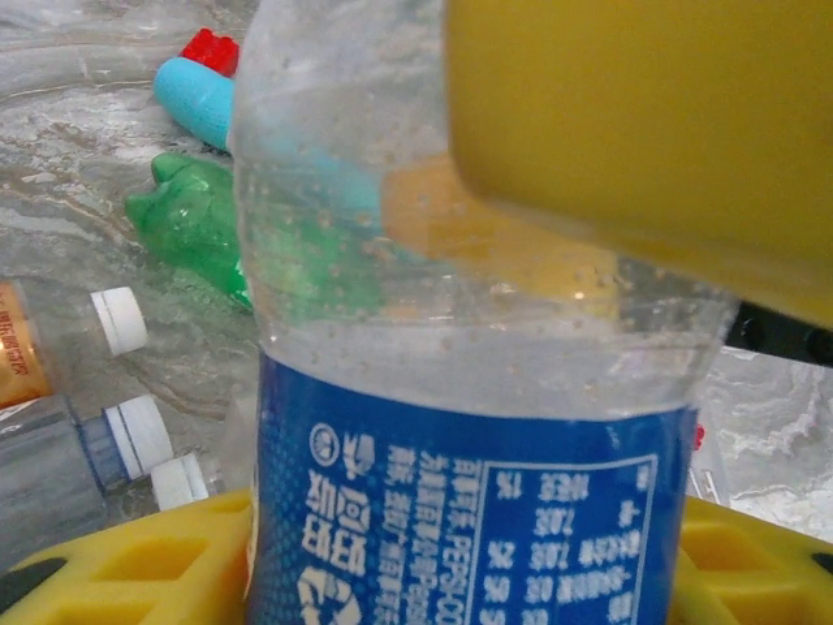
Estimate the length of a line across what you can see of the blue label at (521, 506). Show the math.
Physical size ≈ 4.9 cm
Edge pixels: (260, 490), (681, 516)
Size in pixels = √((681 - 260)² + (516 - 490)²) = 422 px
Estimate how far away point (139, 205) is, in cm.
25.8
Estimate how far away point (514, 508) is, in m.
0.049
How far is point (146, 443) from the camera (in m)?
0.204
